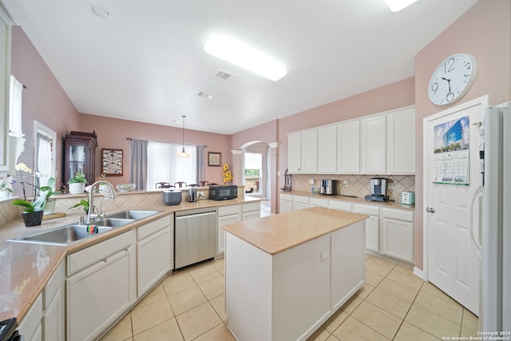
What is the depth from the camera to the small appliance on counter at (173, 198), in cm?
263.2
